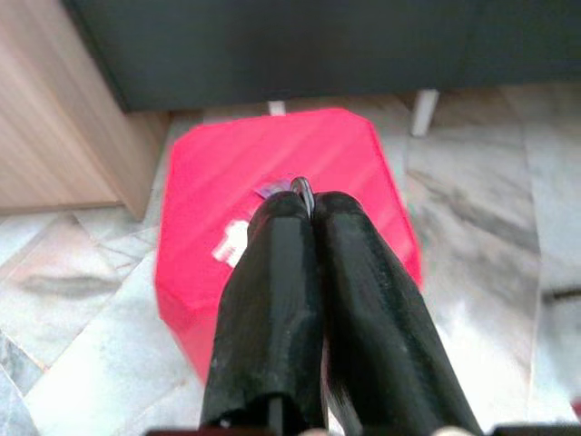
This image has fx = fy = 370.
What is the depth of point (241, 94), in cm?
85.3
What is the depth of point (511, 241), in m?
0.84
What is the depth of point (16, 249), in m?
0.93
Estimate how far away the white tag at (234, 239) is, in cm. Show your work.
Physical size: about 4.8 cm
Edges: (222, 261), (245, 220)
Size in pixels = sqrt((245 - 222)^2 + (261 - 220)^2) = 47 px
Distance from the camera = focal length * physical size / size in pixels = 370 * 4.8 / 47 = 37.8 cm
